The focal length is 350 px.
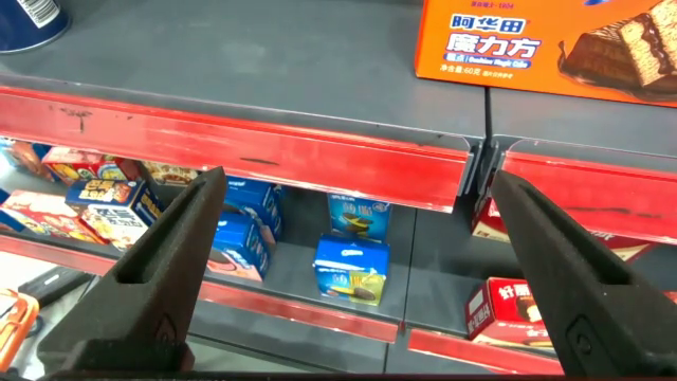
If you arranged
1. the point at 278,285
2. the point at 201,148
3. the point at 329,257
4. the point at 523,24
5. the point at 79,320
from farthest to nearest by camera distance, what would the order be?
1. the point at 278,285
2. the point at 329,257
3. the point at 201,148
4. the point at 523,24
5. the point at 79,320

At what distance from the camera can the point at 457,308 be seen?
21.79 inches

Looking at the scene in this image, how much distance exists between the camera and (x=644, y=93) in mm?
198

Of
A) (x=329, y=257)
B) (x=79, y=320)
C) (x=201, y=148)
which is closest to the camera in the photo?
(x=79, y=320)

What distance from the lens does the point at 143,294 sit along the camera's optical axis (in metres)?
0.073

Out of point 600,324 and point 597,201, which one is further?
point 597,201

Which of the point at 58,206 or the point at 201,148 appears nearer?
the point at 201,148

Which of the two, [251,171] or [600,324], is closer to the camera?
[600,324]

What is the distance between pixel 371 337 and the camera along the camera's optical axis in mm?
571

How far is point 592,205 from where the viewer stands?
194 mm

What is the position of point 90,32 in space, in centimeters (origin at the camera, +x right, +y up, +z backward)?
(-20.4, 13.1, -28.7)

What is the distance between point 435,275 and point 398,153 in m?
0.437

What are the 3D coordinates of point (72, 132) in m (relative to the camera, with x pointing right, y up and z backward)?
(-0.196, 0.042, -0.256)

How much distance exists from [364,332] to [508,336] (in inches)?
8.55

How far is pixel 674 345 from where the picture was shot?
0.063 meters

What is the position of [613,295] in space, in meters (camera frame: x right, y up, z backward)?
(0.059, -0.023, -0.073)

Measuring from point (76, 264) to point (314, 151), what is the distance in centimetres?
69.5

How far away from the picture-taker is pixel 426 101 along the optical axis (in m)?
0.215

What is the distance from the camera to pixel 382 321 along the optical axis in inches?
21.90

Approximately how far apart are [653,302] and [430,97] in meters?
0.167

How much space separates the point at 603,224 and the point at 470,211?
1.495 ft

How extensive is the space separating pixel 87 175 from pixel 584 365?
80.7 cm

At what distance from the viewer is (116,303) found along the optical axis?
7.1 cm
